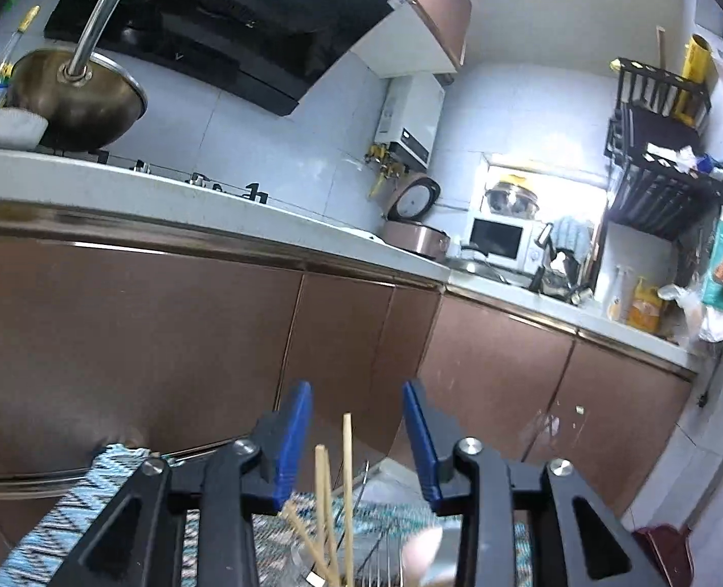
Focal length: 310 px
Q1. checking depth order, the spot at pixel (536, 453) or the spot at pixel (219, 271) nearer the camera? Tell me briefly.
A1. The spot at pixel (219, 271), I think.

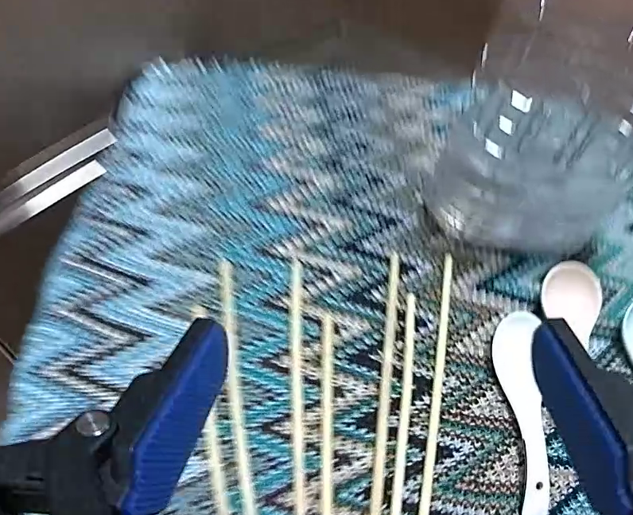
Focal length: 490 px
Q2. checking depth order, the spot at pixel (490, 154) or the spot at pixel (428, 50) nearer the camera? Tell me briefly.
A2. The spot at pixel (490, 154), I think.

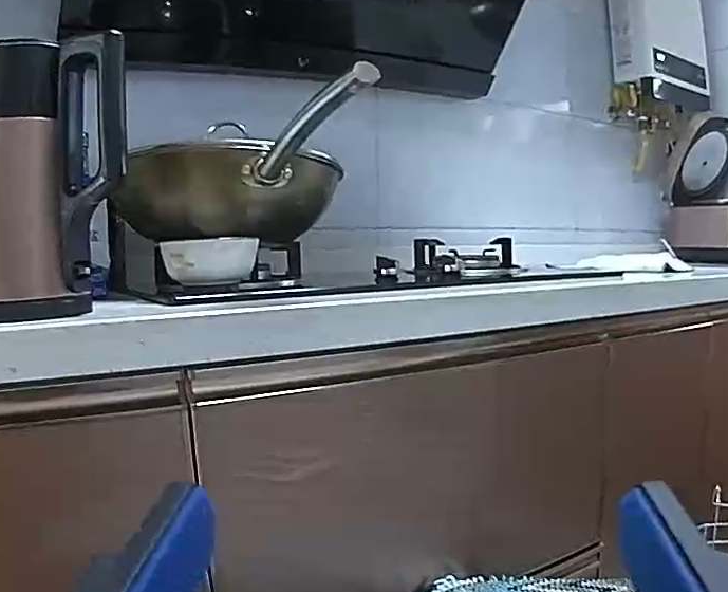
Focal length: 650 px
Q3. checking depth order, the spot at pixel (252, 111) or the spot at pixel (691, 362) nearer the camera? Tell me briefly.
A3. The spot at pixel (691, 362), I think.

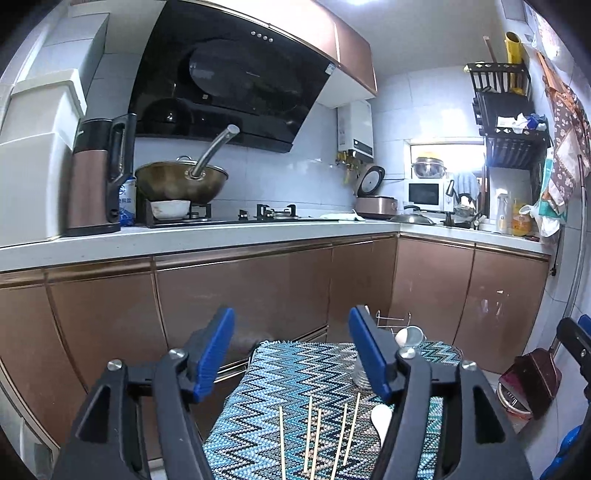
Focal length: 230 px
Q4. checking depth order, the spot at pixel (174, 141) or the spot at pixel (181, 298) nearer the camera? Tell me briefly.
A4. The spot at pixel (181, 298), I think.

